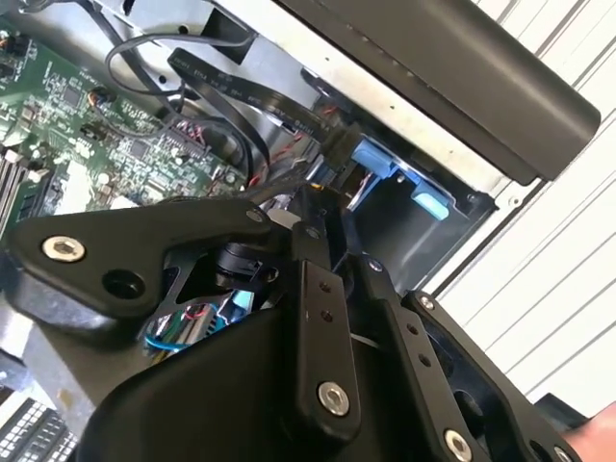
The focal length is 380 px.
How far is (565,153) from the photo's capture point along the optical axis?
0.140 metres

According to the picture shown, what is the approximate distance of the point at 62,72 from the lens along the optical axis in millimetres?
279

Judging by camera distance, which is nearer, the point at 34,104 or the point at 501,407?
the point at 501,407

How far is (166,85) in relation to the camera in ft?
0.945

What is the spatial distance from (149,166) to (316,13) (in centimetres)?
22.0

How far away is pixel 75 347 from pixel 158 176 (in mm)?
259

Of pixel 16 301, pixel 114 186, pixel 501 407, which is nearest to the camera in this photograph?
pixel 16 301

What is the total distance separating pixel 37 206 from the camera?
1.037 feet

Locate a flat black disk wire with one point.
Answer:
[288,112]

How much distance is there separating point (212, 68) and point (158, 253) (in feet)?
0.310

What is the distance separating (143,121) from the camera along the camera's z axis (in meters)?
0.289

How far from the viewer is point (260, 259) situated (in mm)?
109

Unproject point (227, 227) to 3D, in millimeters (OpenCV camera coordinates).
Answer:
(-21, 0, 101)

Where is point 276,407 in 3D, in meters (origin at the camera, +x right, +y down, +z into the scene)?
(-0.005, 0.032, 0.068)

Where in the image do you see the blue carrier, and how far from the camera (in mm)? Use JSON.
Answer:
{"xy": [375, 158], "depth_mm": 152}

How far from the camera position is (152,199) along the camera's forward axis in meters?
0.313

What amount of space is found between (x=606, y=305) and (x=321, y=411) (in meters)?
0.411

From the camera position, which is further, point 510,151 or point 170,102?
point 170,102

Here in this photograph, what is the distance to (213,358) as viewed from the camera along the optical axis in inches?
2.79
